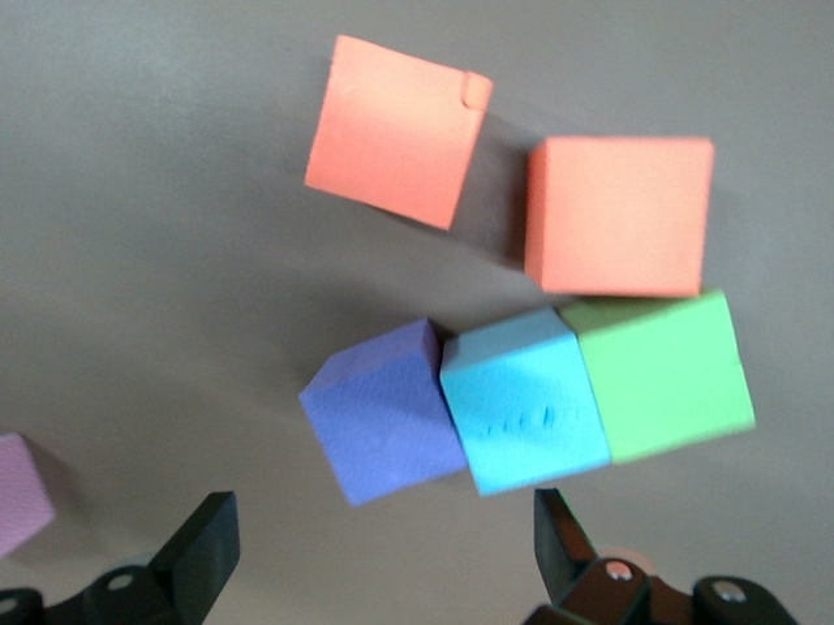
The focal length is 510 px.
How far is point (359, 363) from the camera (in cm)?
23.5
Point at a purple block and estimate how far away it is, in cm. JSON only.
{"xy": [374, 406], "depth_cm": 22.1}
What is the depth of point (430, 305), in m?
0.269
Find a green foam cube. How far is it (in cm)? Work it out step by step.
Position in the image: (661, 357)
Edges: (592, 384), (735, 346)
Size in pixels = √((735 - 592)² + (384 - 346)²) = 148 px
Physical size ≈ 5.6 cm
Distance = focal length · physical size / size in pixels = 510 · 5.6 / 148 = 19.3 cm
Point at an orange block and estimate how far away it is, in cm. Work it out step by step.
Position in the image: (400, 120)
Edges: (322, 111), (471, 154)
Size in pixels = √((471 - 322)² + (154 - 111)²) = 155 px
Physical size ≈ 6.1 cm
Distance = focal length · physical size / size in pixels = 510 · 6.1 / 155 = 20.1 cm
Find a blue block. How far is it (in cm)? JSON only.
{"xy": [514, 376], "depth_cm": 20.9}
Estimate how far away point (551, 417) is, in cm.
21.1
